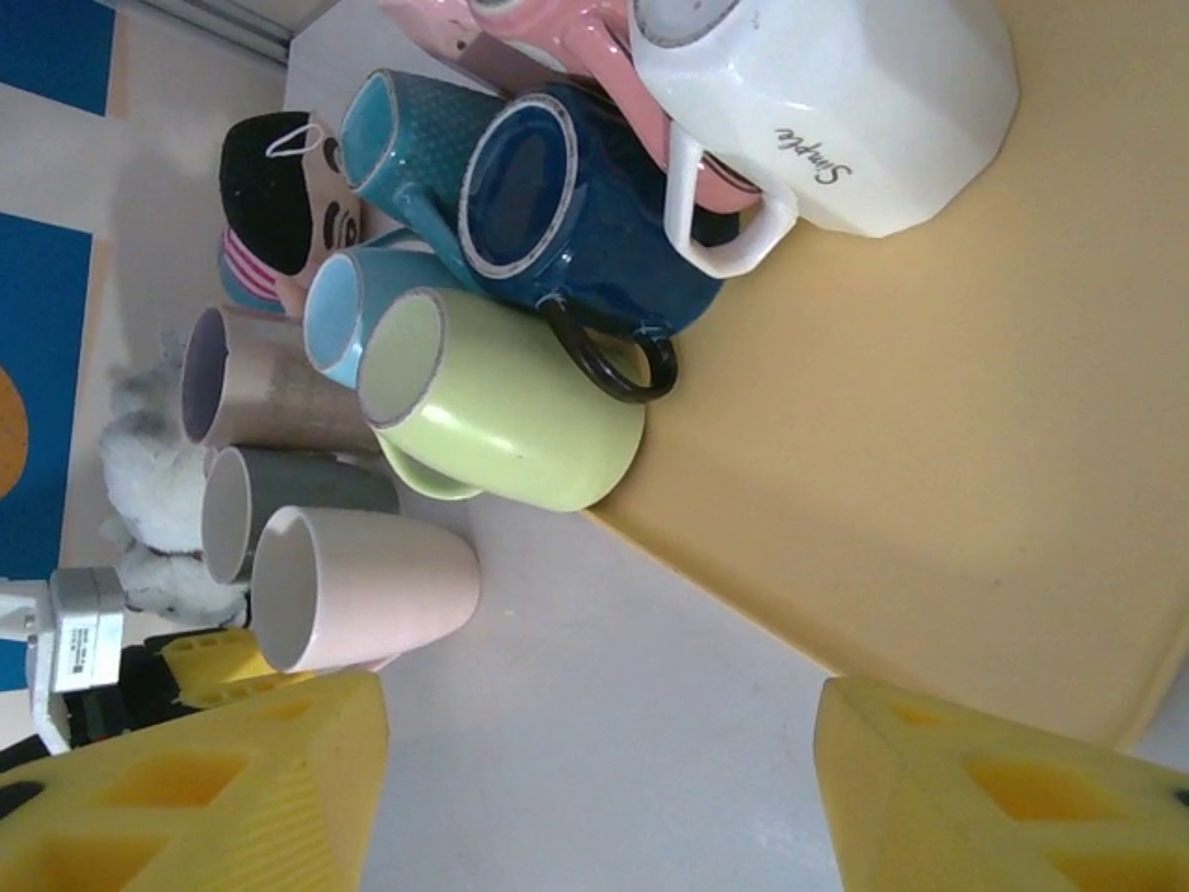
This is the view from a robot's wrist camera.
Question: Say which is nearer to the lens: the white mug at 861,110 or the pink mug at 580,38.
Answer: The white mug is nearer the lens.

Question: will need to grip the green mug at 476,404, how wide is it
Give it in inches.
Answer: 4.7 inches, roughly.

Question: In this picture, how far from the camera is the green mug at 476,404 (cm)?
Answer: Close to 27.0 centimetres.

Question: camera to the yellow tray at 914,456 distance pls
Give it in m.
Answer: Roughly 0.244 metres from the viewpoint.

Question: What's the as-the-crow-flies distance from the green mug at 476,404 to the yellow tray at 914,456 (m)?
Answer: ~0.154 metres

